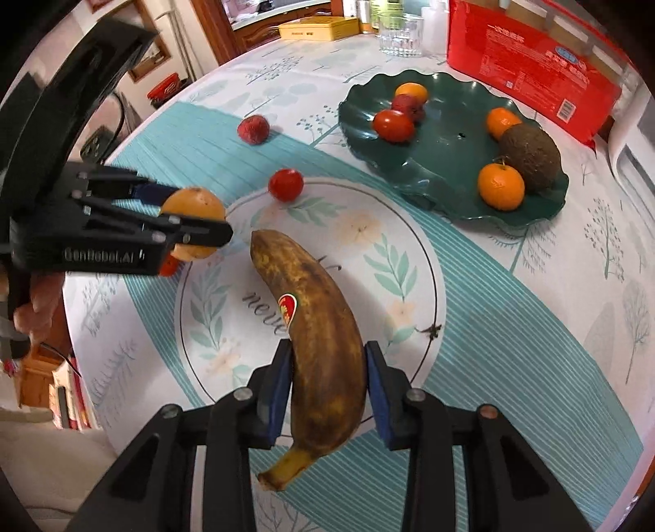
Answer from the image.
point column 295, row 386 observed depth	3.8 inches
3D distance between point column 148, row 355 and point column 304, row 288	6.5 inches
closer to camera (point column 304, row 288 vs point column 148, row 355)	point column 304, row 288
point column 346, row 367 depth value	3.7 inches
